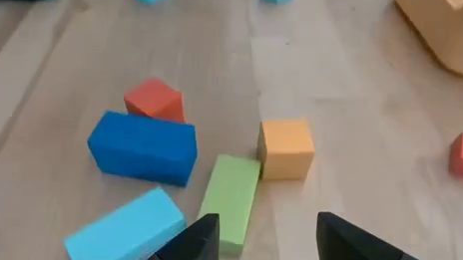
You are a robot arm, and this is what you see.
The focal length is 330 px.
**If this photo were flipped horizontally, would the blue block at pixel (143, 148) appear on the left or right side of the gripper?**
Right.

**Rotate this image 180 degrees: would the green block at pixel (230, 194) then appear lower than the pale tan rectangular solid block at pixel (285, 144)?**
No.

**Packing a shelf left to right in the order shown in the photo, does the blue block at pixel (143, 148) go in after or before the green block at pixel (230, 194)?**
Before.

